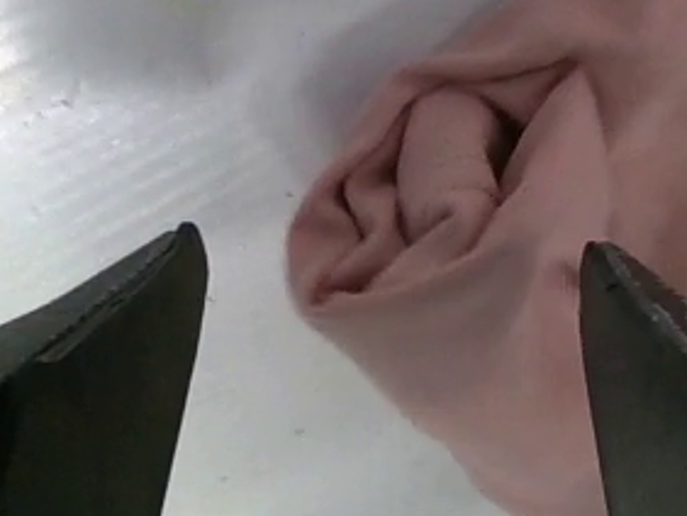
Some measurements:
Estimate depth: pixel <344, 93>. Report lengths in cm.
18.0

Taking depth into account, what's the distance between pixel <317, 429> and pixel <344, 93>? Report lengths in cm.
9.4

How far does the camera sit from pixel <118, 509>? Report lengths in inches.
4.7

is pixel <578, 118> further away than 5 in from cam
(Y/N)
Y

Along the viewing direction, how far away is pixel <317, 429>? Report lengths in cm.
24.0

